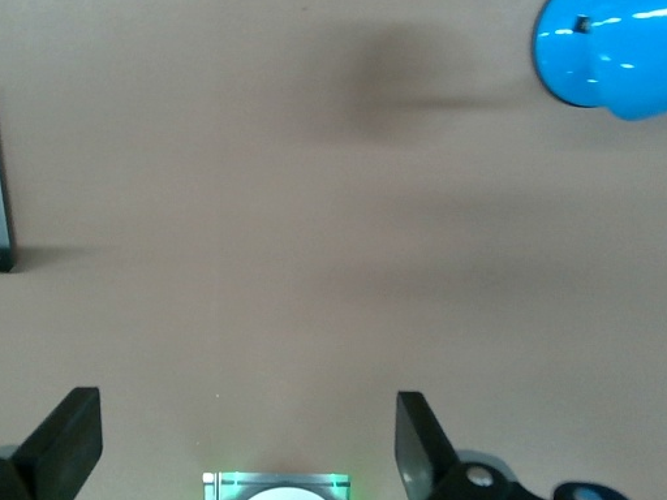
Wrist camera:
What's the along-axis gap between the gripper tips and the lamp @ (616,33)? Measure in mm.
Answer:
157 mm along the approach axis.
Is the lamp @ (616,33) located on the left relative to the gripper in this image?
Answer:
nope
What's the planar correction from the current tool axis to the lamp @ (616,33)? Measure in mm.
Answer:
It's 213 mm to the right and 155 mm up in the gripper's frame.
